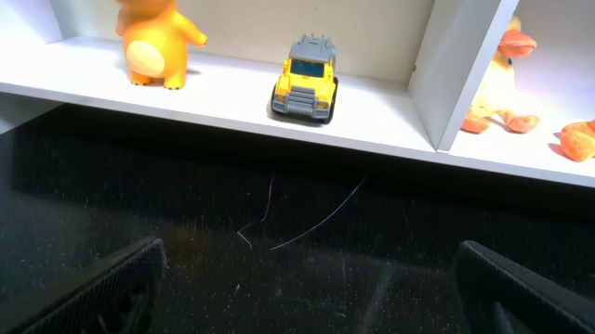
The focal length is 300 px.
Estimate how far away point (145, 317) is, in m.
0.09
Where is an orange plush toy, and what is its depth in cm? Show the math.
Pixel: (155, 29)
Opposite edges: (124, 44), (204, 44)
Apparent size = 204 - 124 = 80 px
Actual size ≈ 8.1 cm
Distance = focal length · actual size / apparent size = 300 · 8.1 / 80 = 30.4 cm
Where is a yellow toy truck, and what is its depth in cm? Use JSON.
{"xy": [304, 92], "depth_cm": 27.9}
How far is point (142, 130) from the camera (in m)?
0.44
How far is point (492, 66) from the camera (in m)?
0.32
